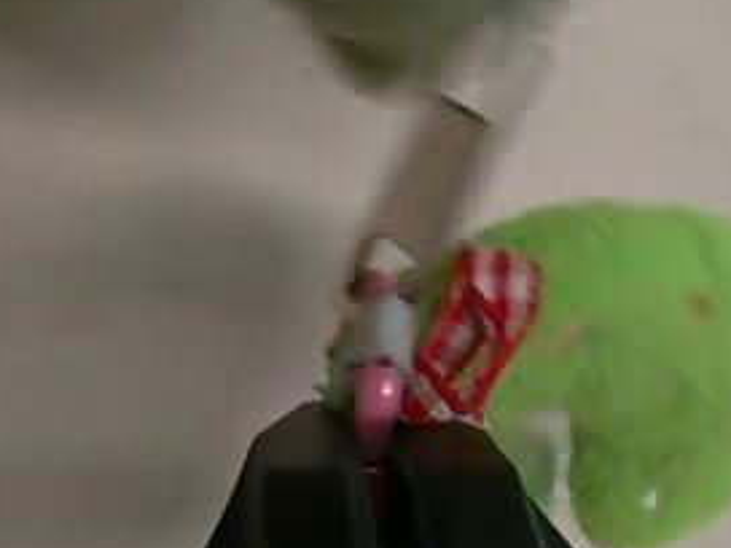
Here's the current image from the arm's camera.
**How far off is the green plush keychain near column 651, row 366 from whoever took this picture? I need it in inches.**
4.7

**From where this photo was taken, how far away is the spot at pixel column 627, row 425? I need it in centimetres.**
12.3

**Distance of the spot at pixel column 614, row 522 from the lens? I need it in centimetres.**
13.0

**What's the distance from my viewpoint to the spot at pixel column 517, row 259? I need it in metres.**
0.103

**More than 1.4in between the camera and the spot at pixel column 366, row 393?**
yep

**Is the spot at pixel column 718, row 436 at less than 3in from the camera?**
nope

